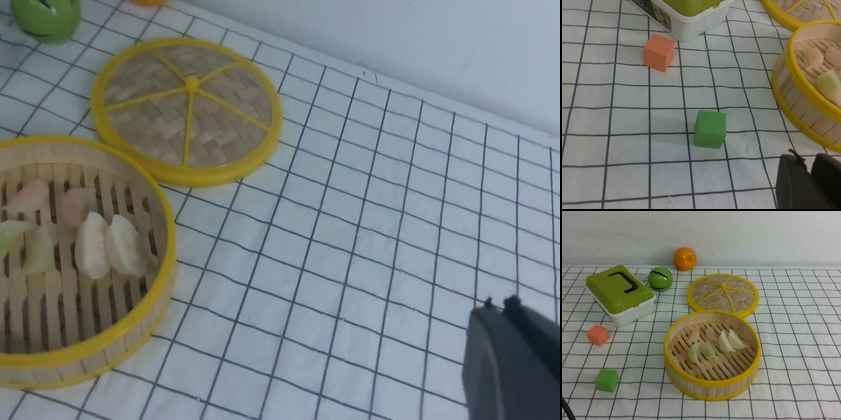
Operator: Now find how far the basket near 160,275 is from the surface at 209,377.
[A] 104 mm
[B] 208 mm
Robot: [A] 104 mm
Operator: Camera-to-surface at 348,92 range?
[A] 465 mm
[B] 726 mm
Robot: [B] 726 mm
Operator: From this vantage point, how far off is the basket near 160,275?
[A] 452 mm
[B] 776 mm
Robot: [A] 452 mm
